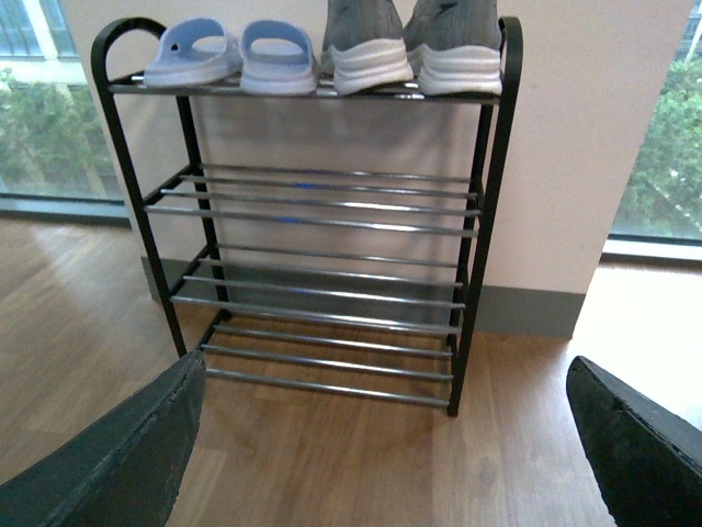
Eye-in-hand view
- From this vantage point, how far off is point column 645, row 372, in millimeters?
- The camera is 768 mm from point column 645, row 372.
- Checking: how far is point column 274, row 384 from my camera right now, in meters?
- Maybe 0.764 m.
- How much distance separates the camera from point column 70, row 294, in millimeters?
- That's 1004 mm.
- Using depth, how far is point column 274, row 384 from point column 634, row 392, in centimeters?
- It comes to 72.8 cm.
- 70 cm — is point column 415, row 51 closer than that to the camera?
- Yes.
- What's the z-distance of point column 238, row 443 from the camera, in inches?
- That's 26.3 in.
